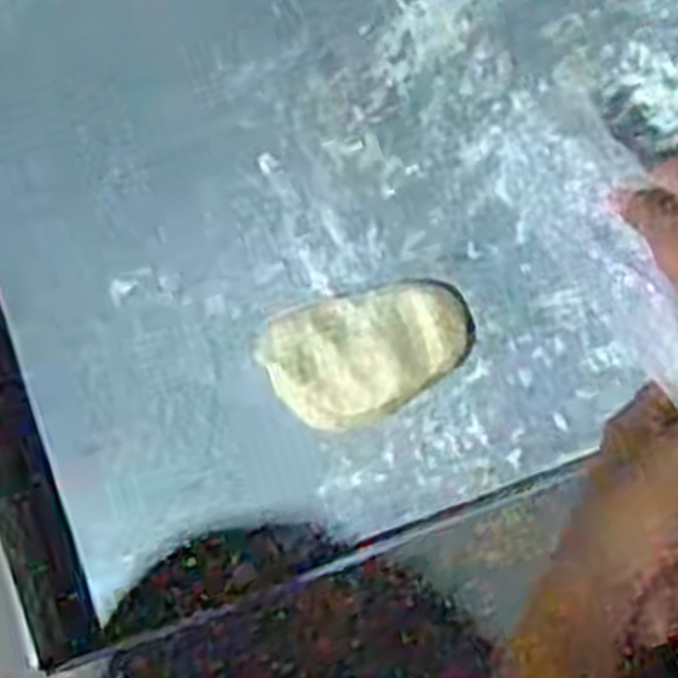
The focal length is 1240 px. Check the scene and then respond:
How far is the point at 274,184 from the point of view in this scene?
0.700 metres

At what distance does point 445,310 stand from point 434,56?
0.151 m

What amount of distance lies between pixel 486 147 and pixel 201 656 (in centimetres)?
31.8

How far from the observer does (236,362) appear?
0.683m

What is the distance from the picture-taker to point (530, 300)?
0.669 meters

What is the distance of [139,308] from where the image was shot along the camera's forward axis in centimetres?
69.4

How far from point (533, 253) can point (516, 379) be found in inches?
2.73

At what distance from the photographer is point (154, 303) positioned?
694 mm

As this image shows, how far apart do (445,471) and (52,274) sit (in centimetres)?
24.1

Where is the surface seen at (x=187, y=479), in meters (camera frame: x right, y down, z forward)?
(-0.079, 0.074, 0.679)

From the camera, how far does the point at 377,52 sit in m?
0.703

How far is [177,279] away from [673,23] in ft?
1.026

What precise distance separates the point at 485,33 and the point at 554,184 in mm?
99

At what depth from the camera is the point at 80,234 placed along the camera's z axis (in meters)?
0.700

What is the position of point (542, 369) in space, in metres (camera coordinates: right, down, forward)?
(0.109, 0.016, 0.663)

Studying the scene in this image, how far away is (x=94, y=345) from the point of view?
0.695 m

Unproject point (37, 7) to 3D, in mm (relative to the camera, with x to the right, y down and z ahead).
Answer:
(-173, -190, 720)

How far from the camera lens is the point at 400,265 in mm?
683
